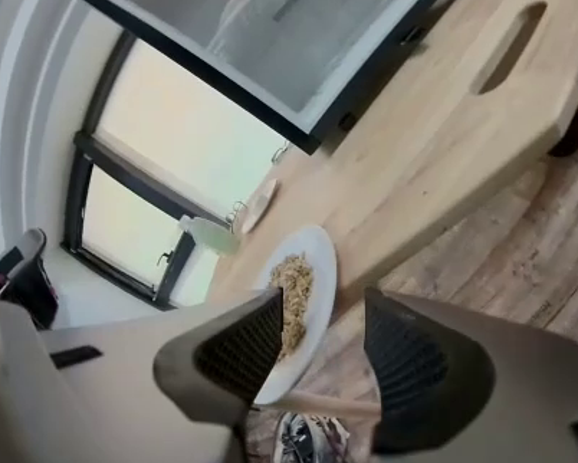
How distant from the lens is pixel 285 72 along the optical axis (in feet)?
1.22

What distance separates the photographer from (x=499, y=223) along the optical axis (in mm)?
77

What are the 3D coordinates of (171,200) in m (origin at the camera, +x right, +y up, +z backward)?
(-0.645, 0.148, -1.141)

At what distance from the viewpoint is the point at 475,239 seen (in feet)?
0.29

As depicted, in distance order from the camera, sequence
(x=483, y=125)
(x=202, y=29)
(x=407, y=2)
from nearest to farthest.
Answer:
(x=483, y=125)
(x=407, y=2)
(x=202, y=29)

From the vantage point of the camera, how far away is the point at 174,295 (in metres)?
1.58

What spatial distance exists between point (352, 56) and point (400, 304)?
326mm

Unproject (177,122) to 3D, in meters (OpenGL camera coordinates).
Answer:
(-0.599, 0.533, -0.995)

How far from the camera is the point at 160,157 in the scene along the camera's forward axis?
1.10 metres

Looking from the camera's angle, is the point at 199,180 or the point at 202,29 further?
the point at 199,180

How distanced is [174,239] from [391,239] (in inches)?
57.84

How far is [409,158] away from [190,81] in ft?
3.82

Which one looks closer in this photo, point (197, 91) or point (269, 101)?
point (269, 101)

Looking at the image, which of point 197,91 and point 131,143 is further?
point 131,143

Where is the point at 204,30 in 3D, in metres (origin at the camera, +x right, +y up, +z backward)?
(-0.191, 0.391, -0.319)

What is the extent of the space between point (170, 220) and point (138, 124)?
1.904 feet

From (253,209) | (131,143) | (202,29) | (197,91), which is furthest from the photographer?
(131,143)

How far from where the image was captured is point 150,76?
0.86m

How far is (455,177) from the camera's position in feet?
0.31

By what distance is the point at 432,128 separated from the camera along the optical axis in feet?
0.41

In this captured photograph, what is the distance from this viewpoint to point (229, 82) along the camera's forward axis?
0.22 metres

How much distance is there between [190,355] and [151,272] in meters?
1.77

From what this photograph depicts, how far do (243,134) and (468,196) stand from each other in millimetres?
1104
